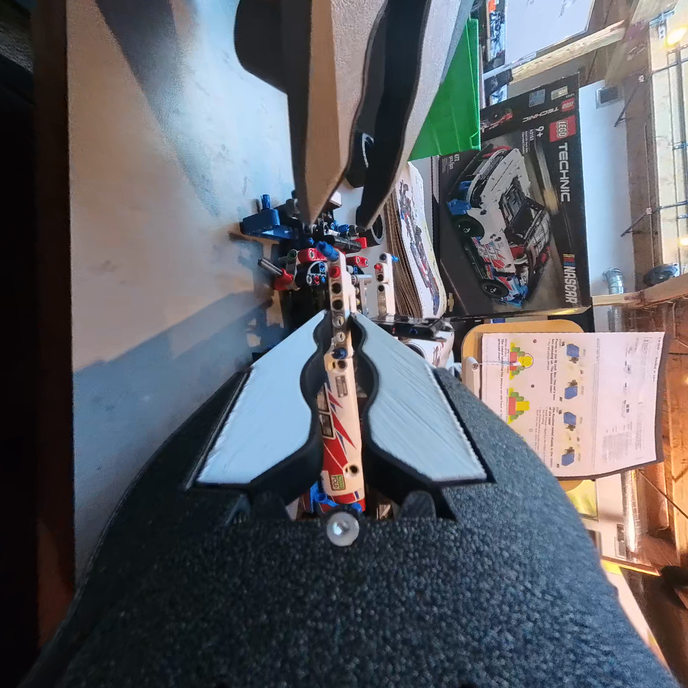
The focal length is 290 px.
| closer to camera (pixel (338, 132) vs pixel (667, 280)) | pixel (338, 132) |
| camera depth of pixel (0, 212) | 4 in |
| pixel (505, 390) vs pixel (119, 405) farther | pixel (505, 390) |
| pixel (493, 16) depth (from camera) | 126 in |
